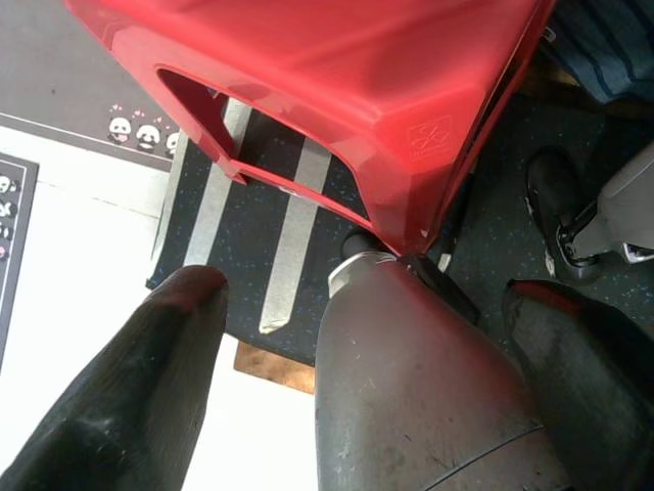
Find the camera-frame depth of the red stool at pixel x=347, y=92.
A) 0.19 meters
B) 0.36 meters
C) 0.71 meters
A
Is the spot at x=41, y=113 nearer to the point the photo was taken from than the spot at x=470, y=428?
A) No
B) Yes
A
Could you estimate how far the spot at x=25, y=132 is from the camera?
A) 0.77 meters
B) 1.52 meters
A
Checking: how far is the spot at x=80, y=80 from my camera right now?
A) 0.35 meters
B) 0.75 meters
B
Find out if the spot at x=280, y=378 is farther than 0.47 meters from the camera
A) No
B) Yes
B
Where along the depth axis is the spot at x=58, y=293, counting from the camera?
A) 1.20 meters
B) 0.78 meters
B
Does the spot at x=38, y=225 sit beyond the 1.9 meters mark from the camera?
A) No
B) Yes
A
